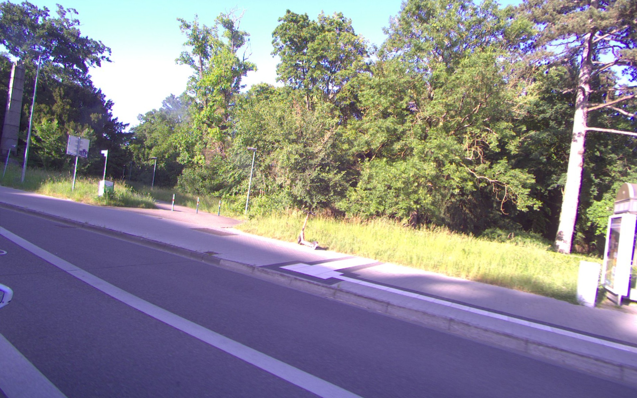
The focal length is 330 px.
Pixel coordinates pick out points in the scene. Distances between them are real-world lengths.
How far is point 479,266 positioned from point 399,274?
284cm

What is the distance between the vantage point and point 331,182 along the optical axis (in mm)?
19491

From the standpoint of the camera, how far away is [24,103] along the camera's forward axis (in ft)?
116

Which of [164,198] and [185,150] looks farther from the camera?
[185,150]

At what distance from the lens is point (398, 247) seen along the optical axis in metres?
11.9

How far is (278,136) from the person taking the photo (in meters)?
20.8

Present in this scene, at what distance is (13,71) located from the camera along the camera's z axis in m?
34.3

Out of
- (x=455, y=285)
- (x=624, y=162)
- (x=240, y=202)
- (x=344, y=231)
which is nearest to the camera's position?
(x=455, y=285)

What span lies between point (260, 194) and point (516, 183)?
16.6 m

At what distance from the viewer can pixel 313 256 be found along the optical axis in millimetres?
9406

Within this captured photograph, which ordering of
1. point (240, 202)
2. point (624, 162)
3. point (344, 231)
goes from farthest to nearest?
point (624, 162)
point (240, 202)
point (344, 231)

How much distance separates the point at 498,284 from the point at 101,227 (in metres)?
11.8

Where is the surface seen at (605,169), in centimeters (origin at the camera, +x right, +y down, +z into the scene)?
(2885, -373, 3302)

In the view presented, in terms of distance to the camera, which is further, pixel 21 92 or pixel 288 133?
pixel 21 92

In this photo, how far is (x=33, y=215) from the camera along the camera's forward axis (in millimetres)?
11693

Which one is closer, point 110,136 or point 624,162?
point 624,162

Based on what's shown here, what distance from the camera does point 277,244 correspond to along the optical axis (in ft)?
35.7

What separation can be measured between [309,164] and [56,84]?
35680mm

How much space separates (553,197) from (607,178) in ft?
51.8

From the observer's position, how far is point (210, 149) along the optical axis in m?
42.5

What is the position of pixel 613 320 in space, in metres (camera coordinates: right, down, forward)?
(5.73, 2.12, 6.40)

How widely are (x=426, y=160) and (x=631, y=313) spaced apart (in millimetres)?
12372

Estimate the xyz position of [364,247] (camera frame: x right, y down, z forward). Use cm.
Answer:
(150, 128, 1103)
